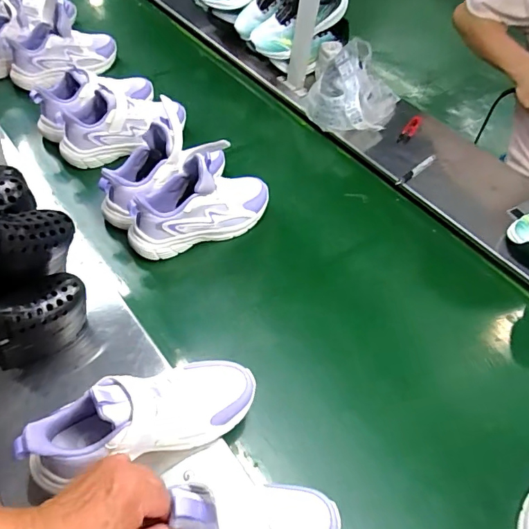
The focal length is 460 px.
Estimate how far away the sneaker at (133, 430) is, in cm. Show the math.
Opposite edges: (14, 455), (255, 377)
True span across the line of sight ≈ 28.2 cm
Span in pixels = √((255 - 14)² + (455 - 377)²) = 253 px
Distance from the camera = focal length · true span / span in pixels = 460 · 28.2 / 253 = 51.3 cm
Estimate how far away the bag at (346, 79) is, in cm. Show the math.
Opposite edges: (354, 37), (353, 130)
True span across the line of sight ≈ 20.3 cm
Span in pixels = √((354 - 353)² + (130 - 37)²) = 93 px
Distance from the camera = focal length · true span / span in pixels = 460 · 20.3 / 93 = 100.4 cm
